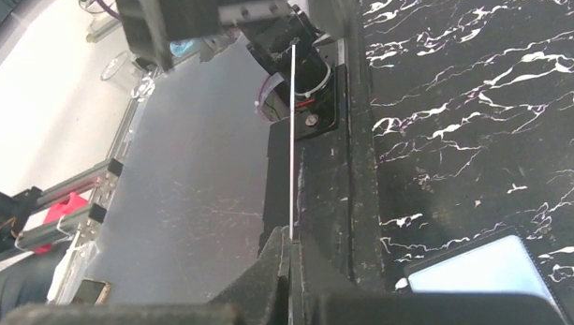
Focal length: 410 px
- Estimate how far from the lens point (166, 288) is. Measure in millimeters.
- approximately 550mm
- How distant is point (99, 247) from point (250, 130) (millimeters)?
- approximately 345mm
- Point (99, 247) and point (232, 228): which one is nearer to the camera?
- point (232, 228)
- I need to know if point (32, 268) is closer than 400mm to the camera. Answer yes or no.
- no
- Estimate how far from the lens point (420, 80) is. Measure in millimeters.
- approximately 497mm
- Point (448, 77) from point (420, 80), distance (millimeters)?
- approximately 35mm
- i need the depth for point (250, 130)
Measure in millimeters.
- approximately 647mm
